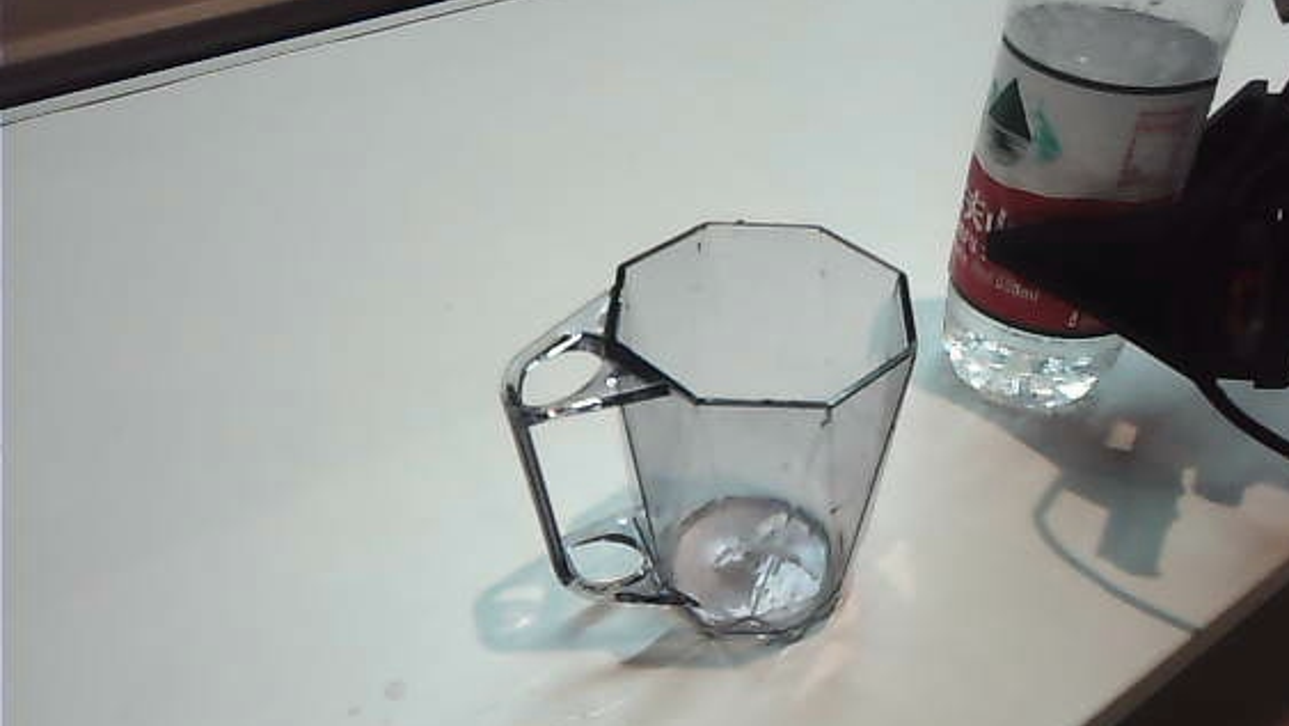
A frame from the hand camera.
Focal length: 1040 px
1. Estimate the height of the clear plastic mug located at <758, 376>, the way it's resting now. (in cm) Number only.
10.3
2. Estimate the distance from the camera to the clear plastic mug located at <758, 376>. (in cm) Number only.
29.6
